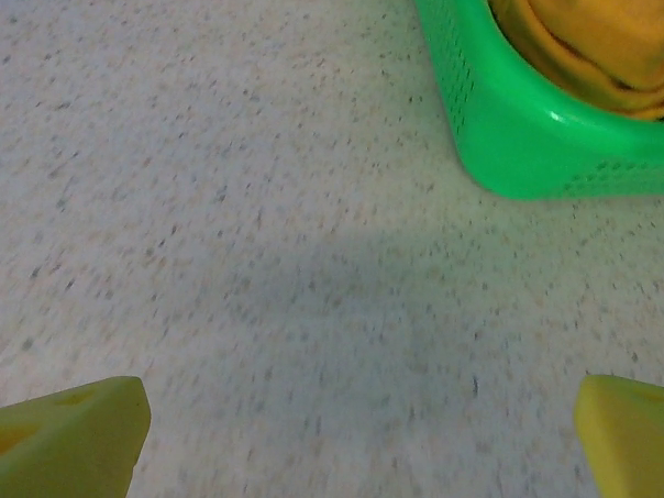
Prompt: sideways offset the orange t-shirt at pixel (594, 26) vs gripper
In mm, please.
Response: 98 to the right

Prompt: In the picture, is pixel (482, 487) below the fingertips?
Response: Yes

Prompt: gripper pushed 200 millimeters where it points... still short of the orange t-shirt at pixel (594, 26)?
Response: No

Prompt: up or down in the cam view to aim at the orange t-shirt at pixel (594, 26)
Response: up

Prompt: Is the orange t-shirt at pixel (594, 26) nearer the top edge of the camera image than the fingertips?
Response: Yes

